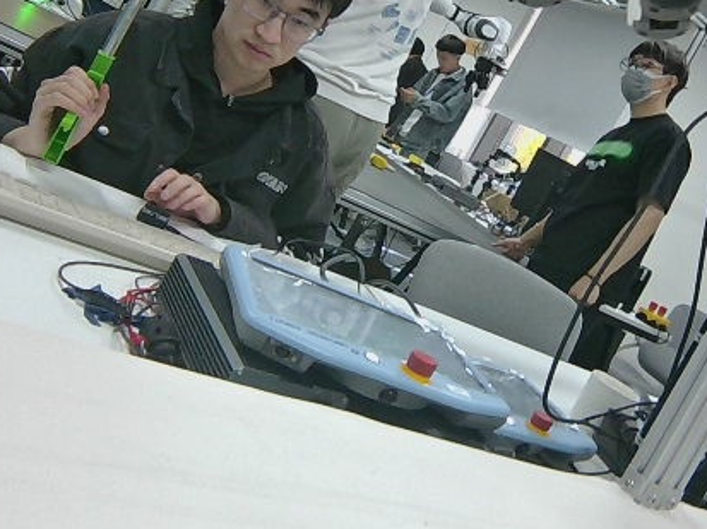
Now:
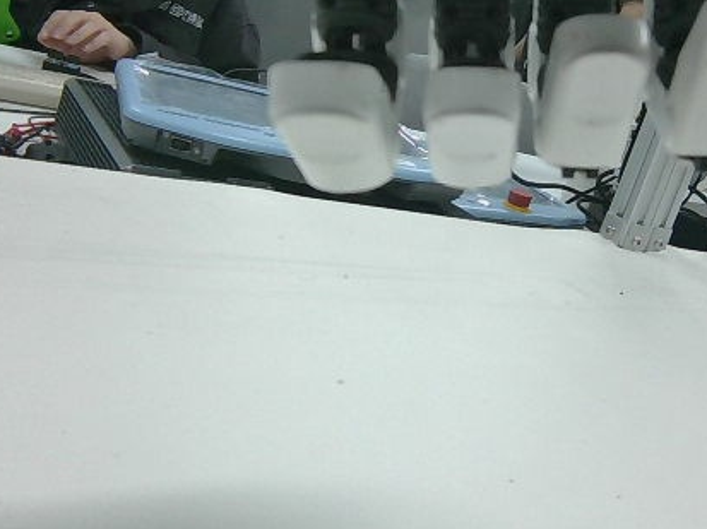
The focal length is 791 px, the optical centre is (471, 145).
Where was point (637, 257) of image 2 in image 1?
[651, 515]
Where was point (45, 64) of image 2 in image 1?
[141, 213]
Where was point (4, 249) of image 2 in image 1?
[187, 475]
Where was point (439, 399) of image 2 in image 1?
out of view
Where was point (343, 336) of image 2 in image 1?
out of view
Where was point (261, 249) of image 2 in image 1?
[360, 486]
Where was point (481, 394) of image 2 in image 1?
out of view
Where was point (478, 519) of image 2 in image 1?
out of view
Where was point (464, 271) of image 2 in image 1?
[513, 523]
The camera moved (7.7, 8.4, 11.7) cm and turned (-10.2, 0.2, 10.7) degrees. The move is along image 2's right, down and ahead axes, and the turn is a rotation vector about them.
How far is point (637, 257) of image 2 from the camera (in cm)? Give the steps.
Same point in image 1: (651, 515)
Lens distortion: small
Corrected for the turn = (651, 515) rotated by (10.2, -0.2, -10.7) degrees = (687, 319)
Shift in y = 319 − 257 = 62 px
Pixels from centre = 319 − 145 = 174 px
Depth = (focal length × move down − pixels from centre × move ahead) / shift = (791 × 8.4 − 174 × 11.7) / 62 = (6644.4 − 2035.8) / 62 = 4608.6 / 62 = 74.3 cm
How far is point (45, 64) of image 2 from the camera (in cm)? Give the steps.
Same point in image 1: (141, 213)
Lens distortion: small
Corrected for the turn = (141, 213) rotated by (10.2, -0.2, -10.7) degrees = (145, 133)
Shift in x = 145 − 45 = 100 px
Pixels from centre = 145 − 471 = -326 px
Depth = (focal length × move right − pixels from centre × move ahead) / shift = (791 × 7.7 − (-326) × 11.7) / 100 = (6090.7 − (-3814.2)) / 100 = 9904.9 / 100 = 99.0 cm
